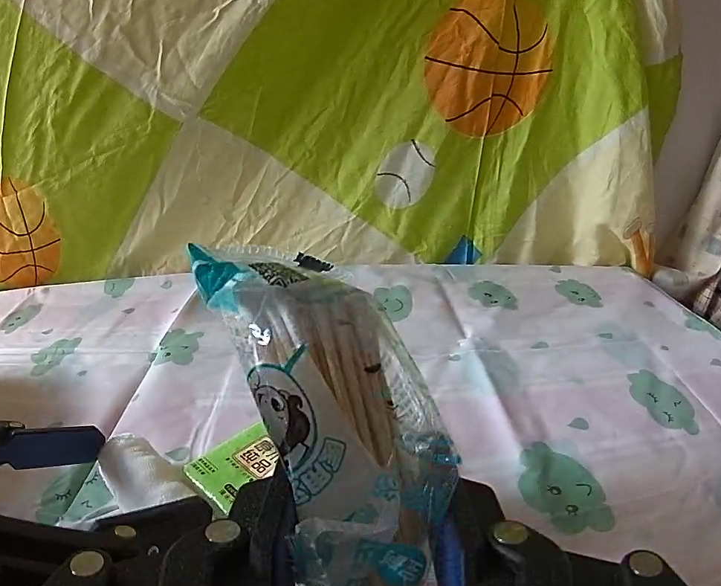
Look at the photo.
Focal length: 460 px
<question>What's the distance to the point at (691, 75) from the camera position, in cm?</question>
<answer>The camera is 39.4 cm from the point at (691, 75).</answer>
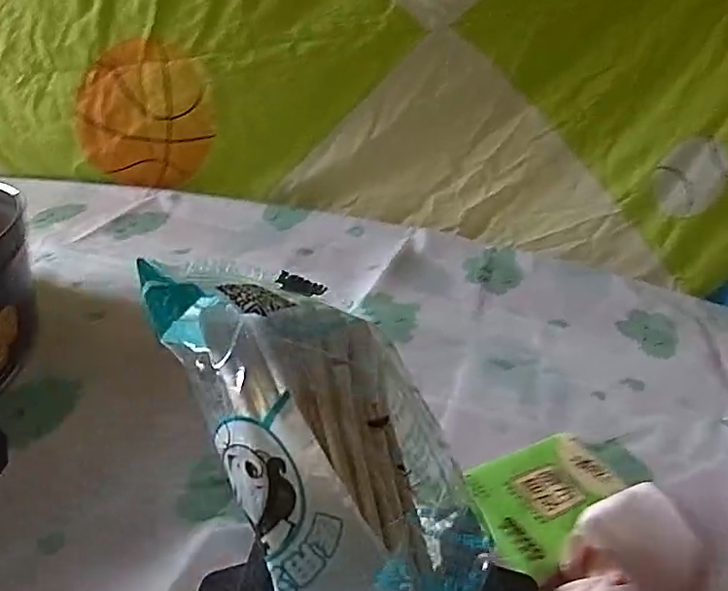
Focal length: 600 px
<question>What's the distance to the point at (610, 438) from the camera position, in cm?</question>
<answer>The camera is 26.3 cm from the point at (610, 438).</answer>
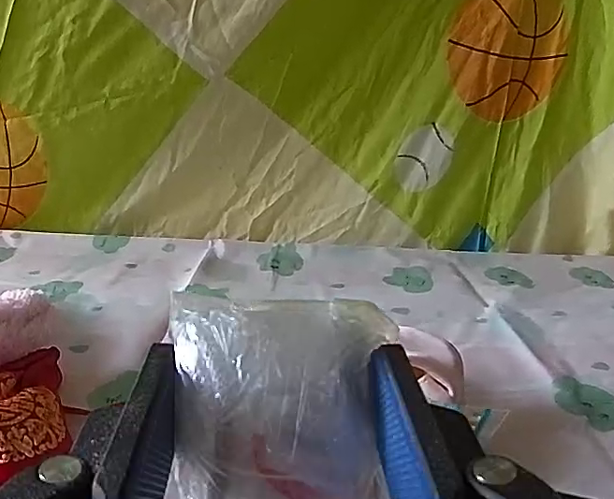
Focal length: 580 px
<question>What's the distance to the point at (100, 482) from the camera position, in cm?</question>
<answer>The camera is 7.5 cm from the point at (100, 482).</answer>
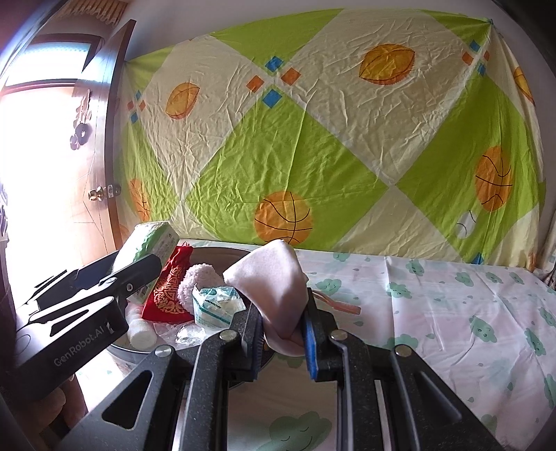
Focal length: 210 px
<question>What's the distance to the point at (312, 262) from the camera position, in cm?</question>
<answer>The camera is 46.5 cm from the point at (312, 262).</answer>
